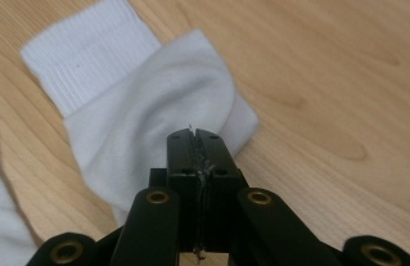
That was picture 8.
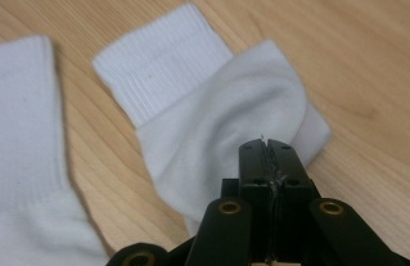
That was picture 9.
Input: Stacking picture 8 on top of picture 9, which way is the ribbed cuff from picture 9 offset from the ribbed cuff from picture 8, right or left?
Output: right
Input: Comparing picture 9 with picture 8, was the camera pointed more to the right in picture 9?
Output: no
